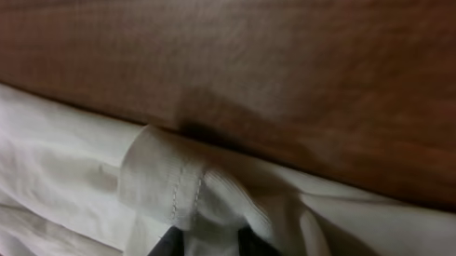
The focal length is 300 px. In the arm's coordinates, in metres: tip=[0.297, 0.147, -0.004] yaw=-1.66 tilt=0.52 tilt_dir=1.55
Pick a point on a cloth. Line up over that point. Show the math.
Cloth: at (81, 181)
Where the gripper would land: (219, 240)
Error right in the image: about -0.075 m
Error up in the image: about -0.008 m (measured in the arm's xy plane; from this camera angle, the point appears above the landing spot)
Image right, in the arm's axes = (cos(yaw), sin(yaw)) = (cos(-1.66), sin(-1.66)) = (-0.089, -0.996)
Image up, in the arm's axes = (-sin(yaw), cos(yaw)) = (0.996, -0.089)
Move = error right * image right + error up * image up = -0.075 * (-0.089, -0.996) + (-0.008) * (0.996, -0.089) = (-0.001, 0.075) m
New position = tip + move = (0.297, 0.147) + (-0.001, 0.075) = (0.296, 0.222) m
Distance to move = sqrt((-0.001)^2 + 0.075^2) = 0.075 m
Lined up to begin with (within 0.02 m)? 0.075 >= 0.02, so no
